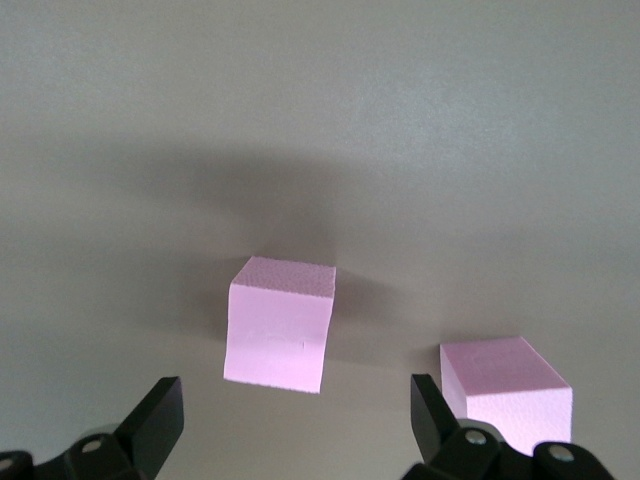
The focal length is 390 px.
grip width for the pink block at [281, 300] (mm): 57
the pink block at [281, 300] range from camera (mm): 218
